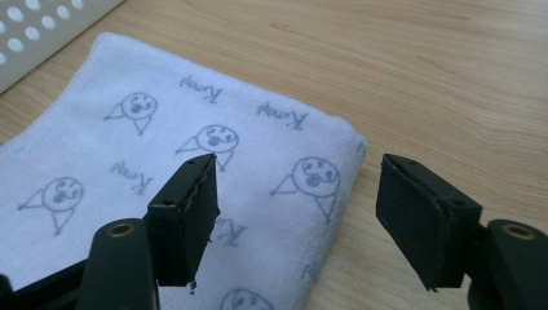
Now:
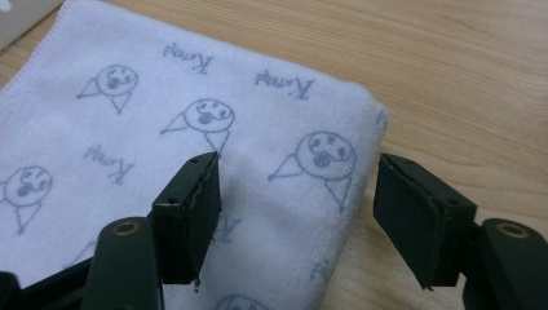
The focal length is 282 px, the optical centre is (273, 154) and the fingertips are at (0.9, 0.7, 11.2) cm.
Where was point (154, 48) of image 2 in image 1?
[172, 79]
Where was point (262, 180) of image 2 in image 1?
[265, 194]
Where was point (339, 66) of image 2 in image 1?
[327, 97]
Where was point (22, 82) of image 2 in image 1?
[61, 105]
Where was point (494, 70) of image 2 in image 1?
[457, 105]
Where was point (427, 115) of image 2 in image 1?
[400, 142]
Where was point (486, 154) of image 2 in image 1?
[447, 176]
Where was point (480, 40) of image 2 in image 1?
[446, 79]
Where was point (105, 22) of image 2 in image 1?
[130, 55]
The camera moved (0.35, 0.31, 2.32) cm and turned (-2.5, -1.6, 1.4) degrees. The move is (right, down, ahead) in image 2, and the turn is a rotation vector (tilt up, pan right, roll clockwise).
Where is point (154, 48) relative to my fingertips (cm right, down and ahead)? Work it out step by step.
Same point in image 1: (172, 79)
Lens distortion: small
Without the rotation = (172, 79) rotated by (2.5, 1.6, -1.4) degrees = (178, 69)
Disparity in x = 178 - 154 = 24 px
Pixels from centre = 178 - 273 = -95 px
Depth = (focal length · move right - pixels from centre · move ahead) / disparity = (282 · 0.35 - (-95) · 2.32) / 24 = (98.7 - (-220.4)) / 24 = 319.1 / 24 = 13.3 cm
Right of the camera = (x - centre x) · depth / focal length = (154 - 273) · 13.3 / 282 = -5.6 cm
Down from the camera = (y - centre y) · depth / focal length = (48 - 154) · 13.3 / 282 = -5.0 cm
Offset = (right, down, depth) - fingertips = (-5.6, -5.0, 13.3) - (0.9, 0.7, 11.2) = (-6.5, -5.7, 2.1) cm
Would the fingertips close on that exact spot? no
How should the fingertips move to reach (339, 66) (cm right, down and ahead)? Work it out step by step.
Same point in image 1: (327, 97)
Lens distortion: small
Without the rotation = (327, 97) rotated by (2.5, 1.6, -1.4) degrees = (334, 82)
Disparity in y = 82 - 66 = 16 px
Pixels from centre = 82 - 154 = -72 px
Depth = (focal length · move down - pixels from centre · move ahead) / disparity = (282 · 0.31 - (-72) · 2.32) / 16 = (87.42 - (-167.04)) / 16 = 254.46 / 16 = 15.9 cm
Right of the camera = (x - centre x) · depth / focal length = (339 - 273) · 15.9 / 282 = 3.7 cm
Down from the camera = (y - centre y) · depth / focal length = (66 - 154) · 15.9 / 282 = -5.0 cm
Offset = (right, down, depth) - fingertips = (3.7, -5.0, 15.9) - (0.9, 0.7, 11.2) = (2.8, -5.7, 4.7) cm
Would the fingertips close on that exact spot? no
